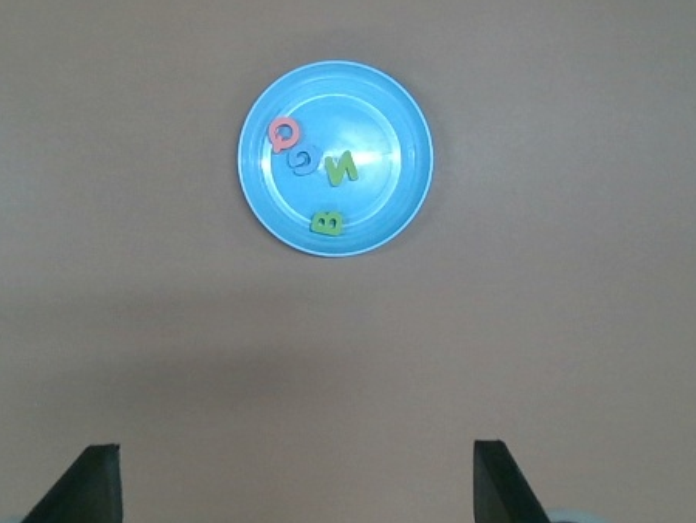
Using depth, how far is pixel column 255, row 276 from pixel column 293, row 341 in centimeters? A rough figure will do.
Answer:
8 cm
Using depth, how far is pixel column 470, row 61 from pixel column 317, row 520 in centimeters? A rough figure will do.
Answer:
52 cm
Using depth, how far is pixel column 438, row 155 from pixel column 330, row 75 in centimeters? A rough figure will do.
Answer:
14 cm
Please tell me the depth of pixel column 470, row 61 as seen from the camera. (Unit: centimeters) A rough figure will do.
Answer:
62 cm
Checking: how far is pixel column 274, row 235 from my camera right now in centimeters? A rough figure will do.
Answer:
63 cm
